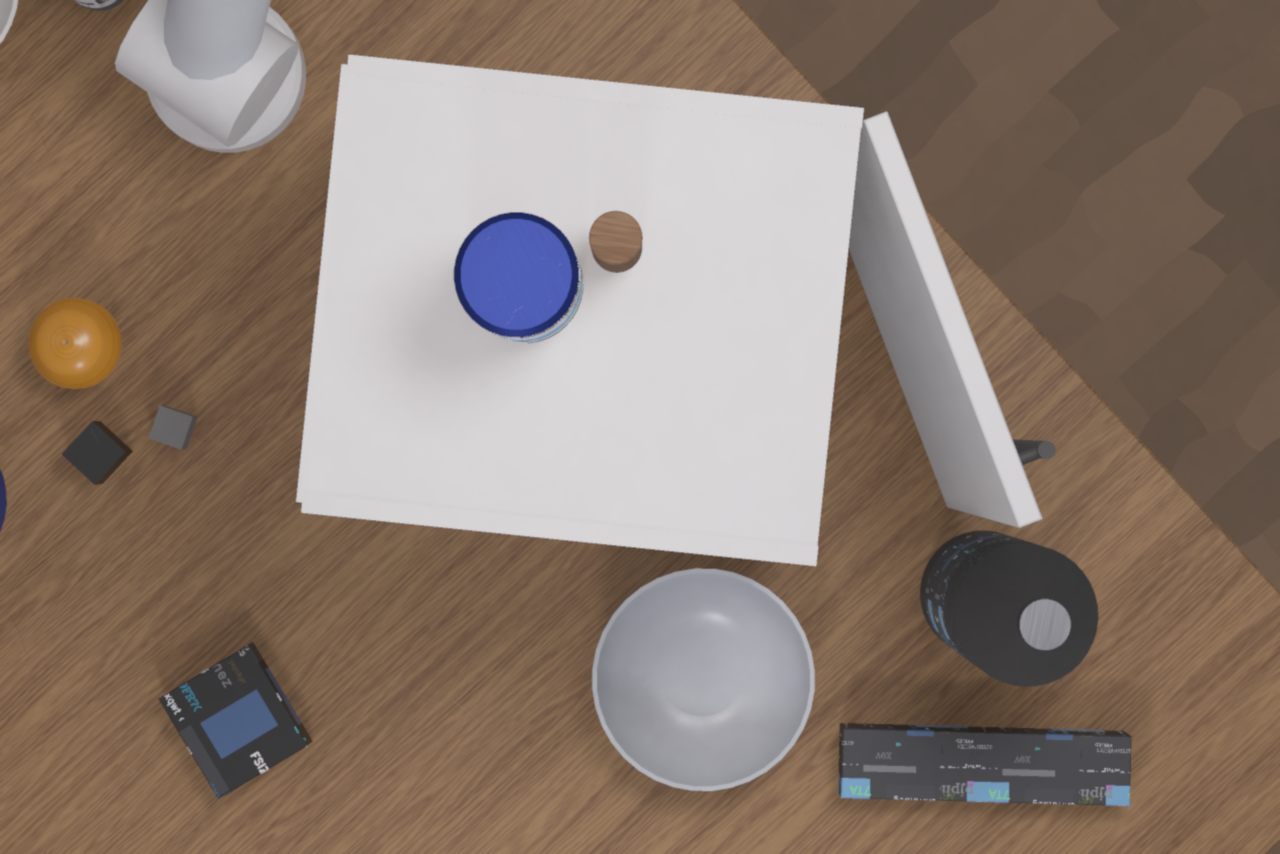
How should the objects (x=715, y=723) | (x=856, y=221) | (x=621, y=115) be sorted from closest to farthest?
1. (x=621, y=115)
2. (x=856, y=221)
3. (x=715, y=723)

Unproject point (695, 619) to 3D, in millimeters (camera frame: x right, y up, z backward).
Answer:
(39, -134, -2020)

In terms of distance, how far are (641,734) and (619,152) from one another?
0.520 metres

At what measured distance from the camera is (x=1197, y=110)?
281.0 centimetres

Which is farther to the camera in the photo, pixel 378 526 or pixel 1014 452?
pixel 378 526

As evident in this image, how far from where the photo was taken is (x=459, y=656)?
6.645 ft

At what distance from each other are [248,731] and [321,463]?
1.365 feet

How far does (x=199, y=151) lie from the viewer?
2.025 metres

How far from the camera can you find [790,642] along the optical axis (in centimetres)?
199.7

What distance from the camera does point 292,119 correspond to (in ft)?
6.642

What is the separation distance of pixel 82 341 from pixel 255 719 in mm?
285

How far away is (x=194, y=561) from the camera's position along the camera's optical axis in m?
2.025

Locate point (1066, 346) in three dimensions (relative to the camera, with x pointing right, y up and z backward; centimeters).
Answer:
(41.3, 7.8, -281.1)

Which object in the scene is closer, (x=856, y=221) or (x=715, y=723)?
(x=856, y=221)

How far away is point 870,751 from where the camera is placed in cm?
199.0

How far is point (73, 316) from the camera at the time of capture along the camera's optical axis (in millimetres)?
1971

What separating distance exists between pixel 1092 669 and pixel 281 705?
56.4 centimetres
